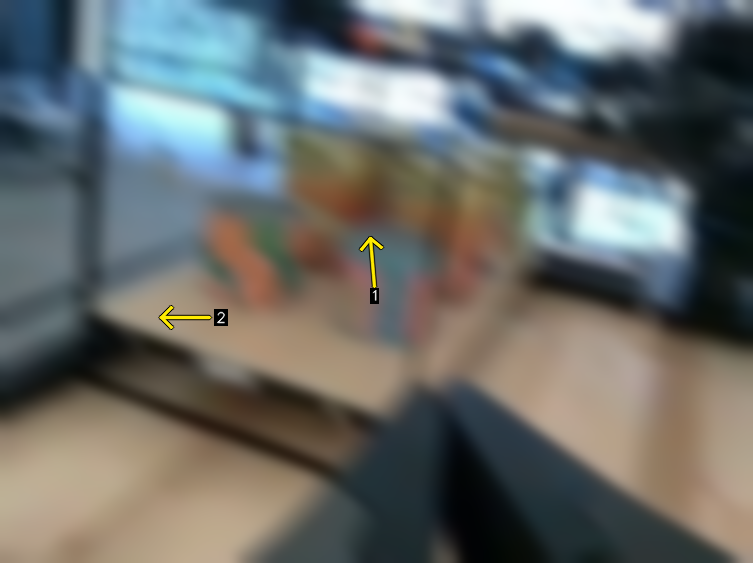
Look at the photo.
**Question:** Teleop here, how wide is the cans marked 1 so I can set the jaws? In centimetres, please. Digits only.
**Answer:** 5.2

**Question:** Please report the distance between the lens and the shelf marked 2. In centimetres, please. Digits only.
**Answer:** 45.5

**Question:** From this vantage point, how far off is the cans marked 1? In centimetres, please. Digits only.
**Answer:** 48.6

